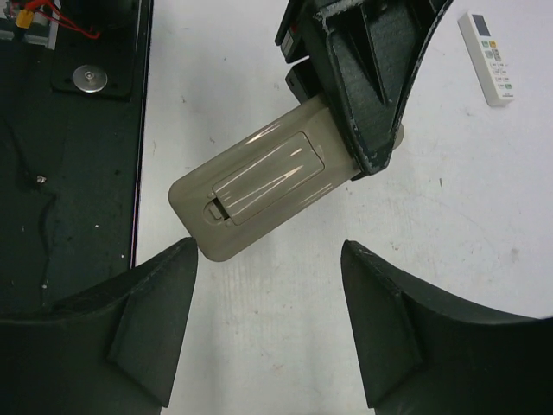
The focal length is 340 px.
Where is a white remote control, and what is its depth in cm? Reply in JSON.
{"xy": [490, 67], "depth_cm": 47.9}
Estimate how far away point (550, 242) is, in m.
0.442
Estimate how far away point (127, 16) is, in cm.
33.8
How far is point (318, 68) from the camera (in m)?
0.171
